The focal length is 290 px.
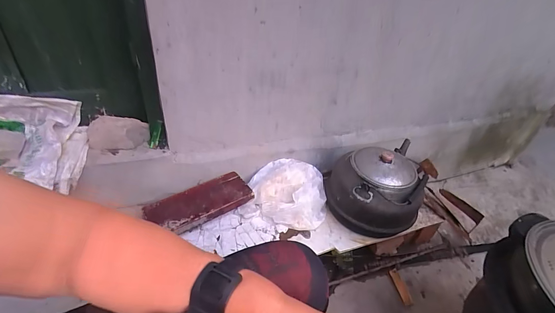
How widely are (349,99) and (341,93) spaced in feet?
0.159

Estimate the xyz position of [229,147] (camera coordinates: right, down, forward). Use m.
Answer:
(-0.142, -0.025, 0.851)

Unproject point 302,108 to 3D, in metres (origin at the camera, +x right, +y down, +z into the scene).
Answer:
(0.075, -0.146, 0.873)

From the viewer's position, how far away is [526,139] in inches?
53.52

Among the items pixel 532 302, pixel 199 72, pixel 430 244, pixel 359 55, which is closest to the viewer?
pixel 532 302

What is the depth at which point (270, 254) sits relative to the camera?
0.365m

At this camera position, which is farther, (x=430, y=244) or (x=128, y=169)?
(x=430, y=244)

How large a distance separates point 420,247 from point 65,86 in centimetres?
120.0

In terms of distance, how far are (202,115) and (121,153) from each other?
236 millimetres

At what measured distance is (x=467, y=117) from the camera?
3.726ft

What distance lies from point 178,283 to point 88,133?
674 millimetres

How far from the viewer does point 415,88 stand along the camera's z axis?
99.6cm

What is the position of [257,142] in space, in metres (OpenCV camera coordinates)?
(-0.060, -0.043, 0.878)

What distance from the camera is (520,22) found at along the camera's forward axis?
896mm

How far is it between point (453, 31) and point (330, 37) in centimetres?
42.4

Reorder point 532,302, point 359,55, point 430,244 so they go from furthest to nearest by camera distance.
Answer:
point 430,244, point 359,55, point 532,302

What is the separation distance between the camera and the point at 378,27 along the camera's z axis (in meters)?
0.792

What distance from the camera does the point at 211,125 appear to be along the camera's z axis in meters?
0.803

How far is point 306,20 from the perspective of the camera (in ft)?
2.320

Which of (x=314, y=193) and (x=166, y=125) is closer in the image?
(x=166, y=125)

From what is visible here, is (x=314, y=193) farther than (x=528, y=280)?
Yes

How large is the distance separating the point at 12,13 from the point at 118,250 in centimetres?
68.5

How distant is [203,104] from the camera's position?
755 mm
